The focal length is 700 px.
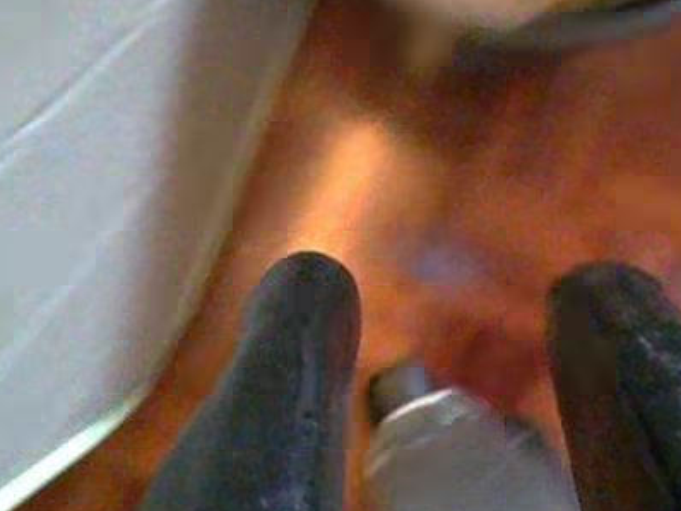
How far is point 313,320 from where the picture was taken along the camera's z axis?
8.1cm

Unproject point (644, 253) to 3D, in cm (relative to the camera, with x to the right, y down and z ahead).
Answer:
(28.1, -0.1, 61.3)

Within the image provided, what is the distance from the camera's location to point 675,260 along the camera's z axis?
61.2cm

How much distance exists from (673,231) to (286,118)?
37.0cm

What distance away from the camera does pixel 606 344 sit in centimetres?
7.6

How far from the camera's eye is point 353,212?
0.625 m

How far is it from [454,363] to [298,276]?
21.77 inches

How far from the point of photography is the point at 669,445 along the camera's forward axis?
0.061 metres

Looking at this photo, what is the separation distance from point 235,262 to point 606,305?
0.570 meters

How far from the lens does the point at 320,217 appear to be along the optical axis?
0.622 meters

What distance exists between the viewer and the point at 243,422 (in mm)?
64

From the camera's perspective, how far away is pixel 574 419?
9.0cm

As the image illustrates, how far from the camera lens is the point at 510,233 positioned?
619 millimetres

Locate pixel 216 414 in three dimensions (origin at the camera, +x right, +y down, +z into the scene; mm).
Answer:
(-11, 15, 66)

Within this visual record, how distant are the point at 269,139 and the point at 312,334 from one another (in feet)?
1.871

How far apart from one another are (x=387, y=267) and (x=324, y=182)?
95 mm

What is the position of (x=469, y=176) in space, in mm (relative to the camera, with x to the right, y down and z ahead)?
(118, -71, 618)

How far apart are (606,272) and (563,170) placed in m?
0.558
